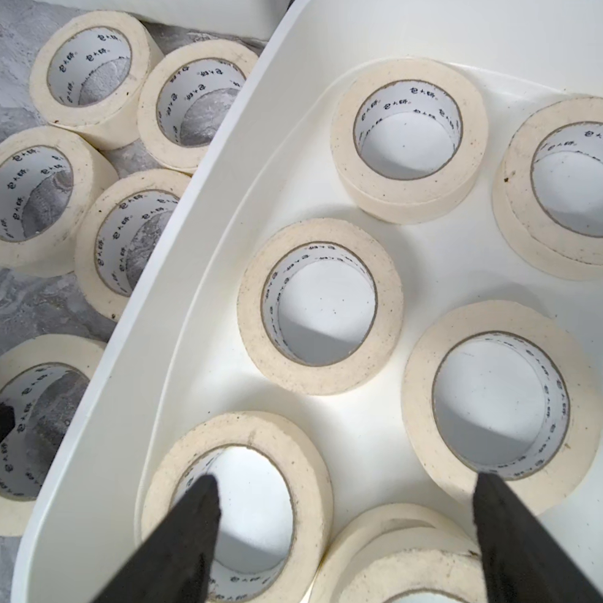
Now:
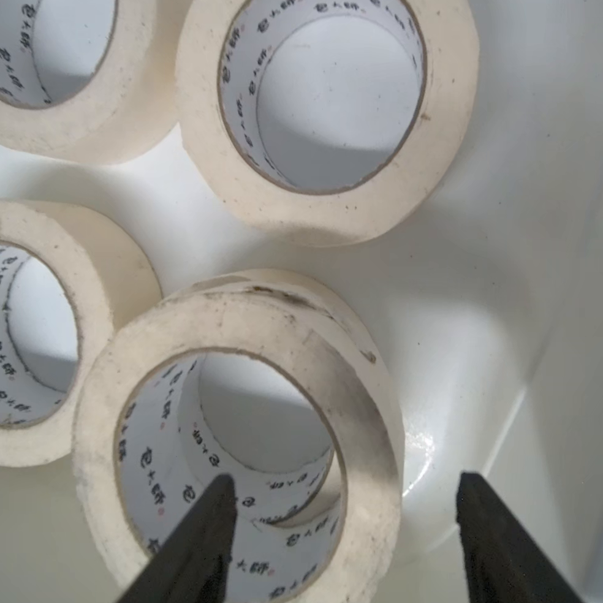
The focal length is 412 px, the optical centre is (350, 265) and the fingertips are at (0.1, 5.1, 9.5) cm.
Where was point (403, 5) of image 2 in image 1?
[556, 371]
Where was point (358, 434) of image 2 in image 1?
out of view
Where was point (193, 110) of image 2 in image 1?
[413, 397]
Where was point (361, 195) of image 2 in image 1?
[520, 487]
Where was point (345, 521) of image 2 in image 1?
out of view
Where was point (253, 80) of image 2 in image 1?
[438, 375]
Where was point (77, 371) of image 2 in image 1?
[285, 566]
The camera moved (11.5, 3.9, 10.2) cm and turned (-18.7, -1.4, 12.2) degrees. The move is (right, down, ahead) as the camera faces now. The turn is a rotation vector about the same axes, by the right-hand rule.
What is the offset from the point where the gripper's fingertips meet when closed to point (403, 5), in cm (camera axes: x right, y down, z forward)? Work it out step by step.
Match in image 1: (556, 371)
Lens distortion: small, but non-square pixels can throw off triangulation
Depth ≈ 15.0 cm
Right of the camera ≈ 1.9 cm
Down from the camera ≈ -8.8 cm
Offset = (right, down, depth) − fingertips = (1.9, -8.8, 15.0) − (0.1, 5.1, 9.5) = (1.8, -13.9, 5.5) cm
Between the fingers? no
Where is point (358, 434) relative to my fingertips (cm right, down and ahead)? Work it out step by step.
Match in image 1: out of view, so can't triangulate
Depth ≈ 12.3 cm
Right of the camera ≈ 0.2 cm
Down from the camera ≈ 4.7 cm
Offset = (right, down, depth) − fingertips = (0.2, 4.7, 12.3) − (0.1, 5.1, 9.5) = (0.1, -0.4, 2.8) cm
Between the fingers? no
